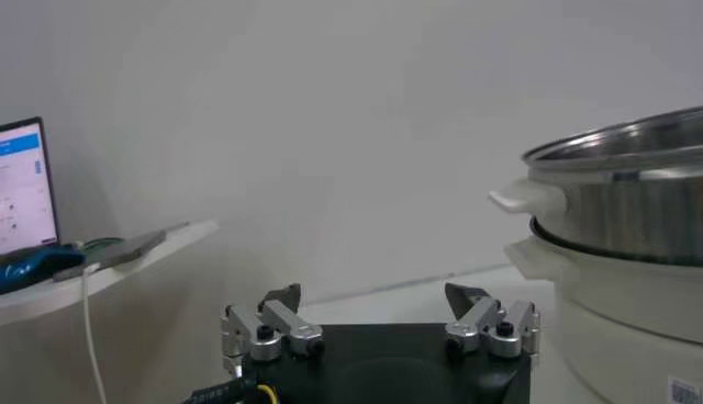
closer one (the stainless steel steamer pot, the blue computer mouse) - the stainless steel steamer pot
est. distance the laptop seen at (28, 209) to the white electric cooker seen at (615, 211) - 0.88 metres
